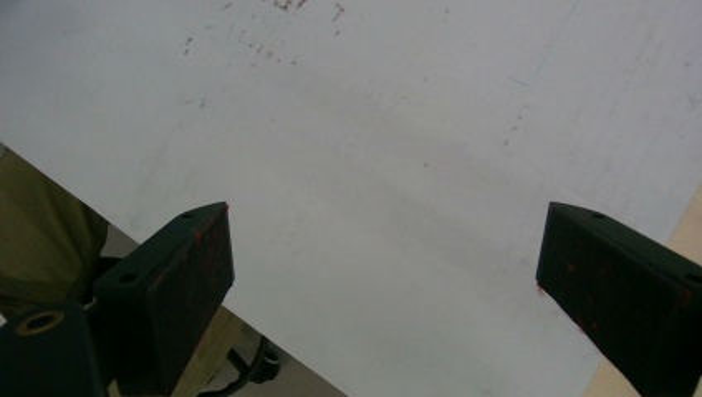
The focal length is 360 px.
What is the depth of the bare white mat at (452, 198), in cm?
28.1
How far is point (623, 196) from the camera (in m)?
0.247
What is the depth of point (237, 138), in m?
0.303
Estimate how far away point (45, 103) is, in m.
0.342
